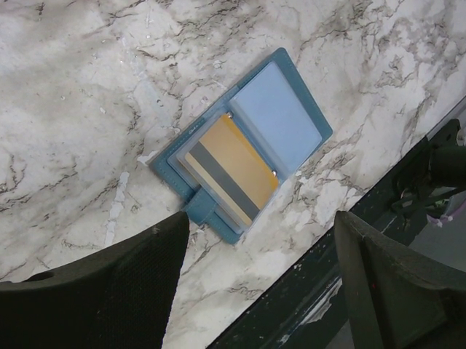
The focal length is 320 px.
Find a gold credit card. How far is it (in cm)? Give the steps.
Position in the image: (225, 161)
Endpoints: (213, 191), (256, 150)
Size in the image = √((256 - 213)² + (191 - 150)²) = 59 px
Physical size ≈ 5.3 cm
Distance = focal length × physical size / size in the image = 320 × 5.3 / 59 = 28.7 cm
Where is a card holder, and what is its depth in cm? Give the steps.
Position in the image: (277, 125)
Endpoints: (211, 106), (282, 182)
Size in the image = √((282 - 211)² + (182 - 106)²) = 104 px
Physical size ≈ 9.8 cm
Distance = focal length × physical size / size in the image = 320 × 9.8 / 104 = 30.2 cm
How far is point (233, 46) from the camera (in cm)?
27.4
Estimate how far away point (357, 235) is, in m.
0.110
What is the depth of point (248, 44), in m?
0.282
